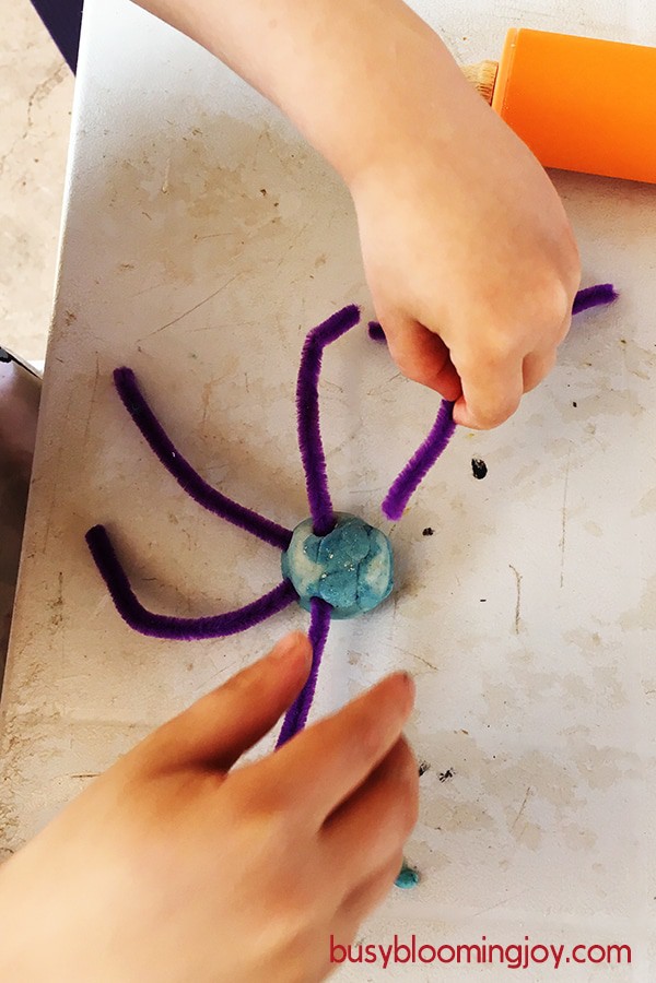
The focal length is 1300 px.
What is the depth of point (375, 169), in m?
0.319
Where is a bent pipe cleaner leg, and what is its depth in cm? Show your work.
Position in the image: (447, 421)
Edge pixels: (382, 506), (609, 283)
Size in the image = √((609 - 382)² + (506 - 283)²) = 318 px
Physical size ≈ 9.2 cm
Distance = focal length · physical size / size in the image = 1300 · 9.2 / 318 = 37.6 cm
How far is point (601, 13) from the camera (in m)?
0.410
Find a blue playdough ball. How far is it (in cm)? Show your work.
Position in the image: (340, 566)
Edge pixels: (282, 554), (393, 576)
Size in the image = √((393 - 282)² + (576 - 554)²) = 113 px
Physical size ≈ 3.1 cm
Distance = focal length · physical size / size in the image = 1300 · 3.1 / 113 = 35.7 cm
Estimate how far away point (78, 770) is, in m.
0.367
